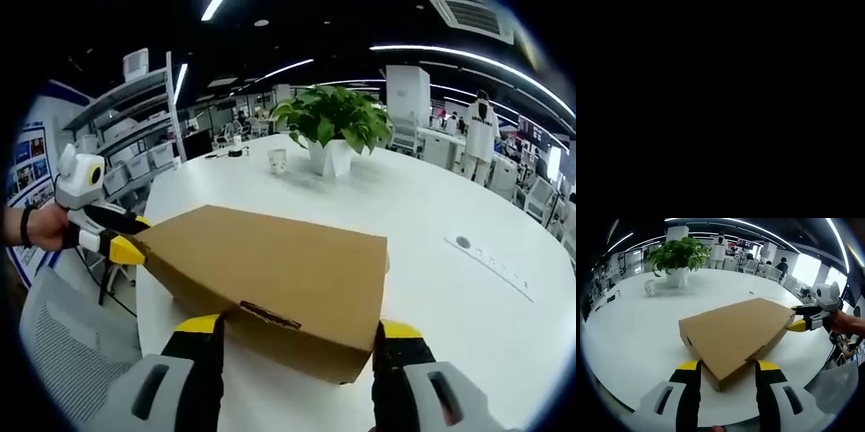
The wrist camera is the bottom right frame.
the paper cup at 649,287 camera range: 355 mm
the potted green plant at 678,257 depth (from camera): 351 mm
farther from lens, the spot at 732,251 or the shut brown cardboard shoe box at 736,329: the spot at 732,251
